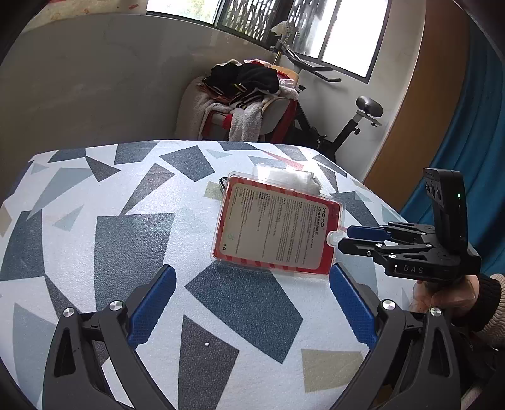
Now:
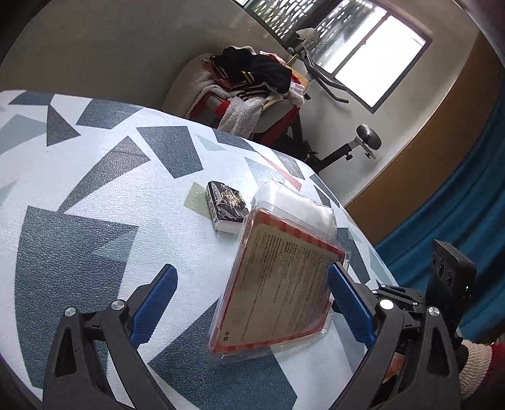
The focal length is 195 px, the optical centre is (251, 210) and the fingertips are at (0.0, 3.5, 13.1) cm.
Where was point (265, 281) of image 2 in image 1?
[246, 216]
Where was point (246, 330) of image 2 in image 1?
[238, 246]
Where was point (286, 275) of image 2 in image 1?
[264, 213]
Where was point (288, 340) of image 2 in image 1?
[283, 268]
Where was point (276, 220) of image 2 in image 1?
[247, 180]
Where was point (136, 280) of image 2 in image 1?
[177, 240]
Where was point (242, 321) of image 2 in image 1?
[234, 239]
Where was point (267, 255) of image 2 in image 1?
[245, 200]
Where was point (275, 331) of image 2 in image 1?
[264, 254]
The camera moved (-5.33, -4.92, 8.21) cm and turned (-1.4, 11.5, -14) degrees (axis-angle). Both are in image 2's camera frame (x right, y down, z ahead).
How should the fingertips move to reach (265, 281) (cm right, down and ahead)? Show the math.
Same point in image 1: (246, 216)
Lens distortion: small
With the camera's turn undone = (246, 216) rotated by (1.4, -11.5, 14) degrees = (206, 205)
Parallax in y = 205 - 281 = -76 px
Pixels from centre = 205 - 210 = -5 px
Depth = (focal length × move down - pixels from centre × move ahead) / parallax = (195 × (-4.92) - (-5) × 8.21) / (-76) = (-959.4 - (-41.05)) / (-76) = -918.35 / (-76) = 12.1 cm
Right of the camera ≈ 0.9 cm
Down from the camera ≈ 4.7 cm
Offset = (right, down, depth) - fingertips = (0.9, 4.7, 12.1) - (0.0, 3.5, 13.1) = (0.9, 1.2, -1.0) cm
Between the fingers? yes
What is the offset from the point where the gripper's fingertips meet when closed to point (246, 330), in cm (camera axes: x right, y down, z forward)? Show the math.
Same point in image 1: (238, 246)
Lens distortion: too large to triangulate
Depth ≈ 11.5 cm
Right of the camera ≈ -0.3 cm
Down from the camera ≈ 8.2 cm
Offset = (right, down, depth) - fingertips = (-0.3, 8.2, 11.5) - (0.0, 3.5, 13.1) = (-0.3, 4.7, -1.6) cm
Between the fingers? no
